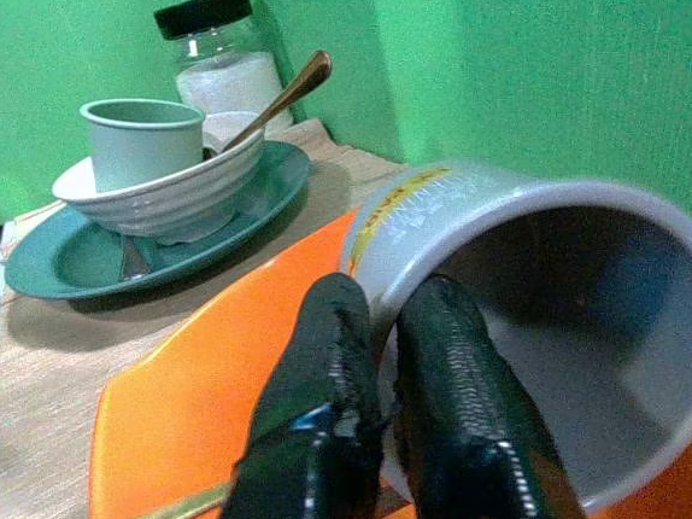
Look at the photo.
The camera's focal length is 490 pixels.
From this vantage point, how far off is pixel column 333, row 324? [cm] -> 7
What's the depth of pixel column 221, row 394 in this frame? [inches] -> 8
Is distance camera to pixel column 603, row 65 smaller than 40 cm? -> yes
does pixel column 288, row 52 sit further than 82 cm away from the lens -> no
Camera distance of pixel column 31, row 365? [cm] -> 28
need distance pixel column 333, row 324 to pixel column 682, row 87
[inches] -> 7
